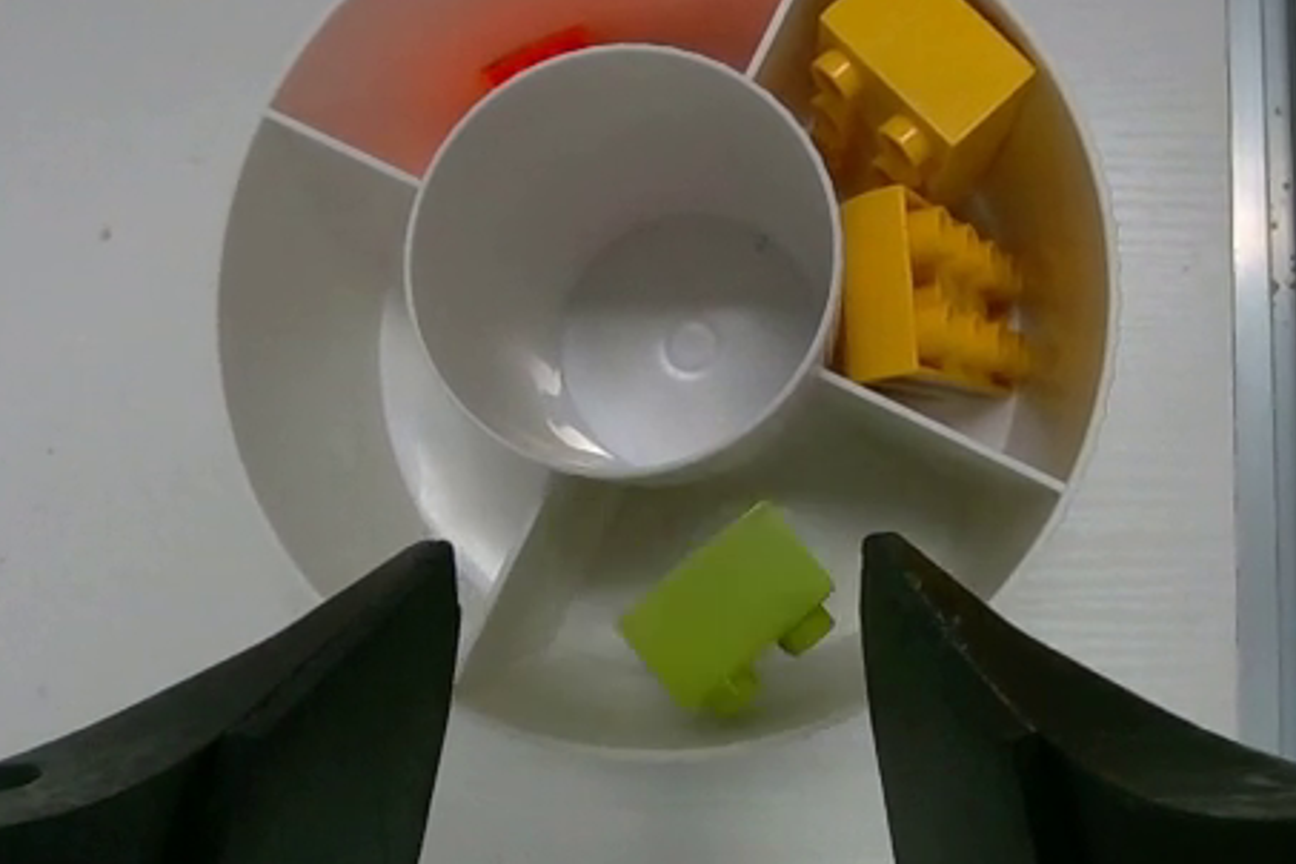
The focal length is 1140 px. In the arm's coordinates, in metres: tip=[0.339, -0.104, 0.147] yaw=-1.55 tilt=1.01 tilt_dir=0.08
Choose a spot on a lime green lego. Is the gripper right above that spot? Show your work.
Lime green lego: pixel (745, 596)
Spot straight below the gripper: (691, 565)
Offset right in the image ≈ 0.009 m
Offset up in the image ≈ -0.005 m
Image right, in the arm's axes = (cos(yaw), sin(yaw)) = (cos(-1.55), sin(-1.55)) = (0.021, -1.000)
Image up, in the arm's axes = (-sin(yaw), cos(yaw)) = (1.000, 0.021)
Move = offset right × image right + offset up × image up = 0.009 × (0.021, -1.000) + (-0.005) × (1.000, 0.021) = (-0.005, -0.009) m
New position = tip + move = (0.339, -0.104) + (-0.005, -0.009) = (0.334, -0.113) m
Distance to move = √((-0.005)² + (-0.009)²) = 0.010 m
Lined up (within 0.02 m)? 0.010 < 0.02, so yes
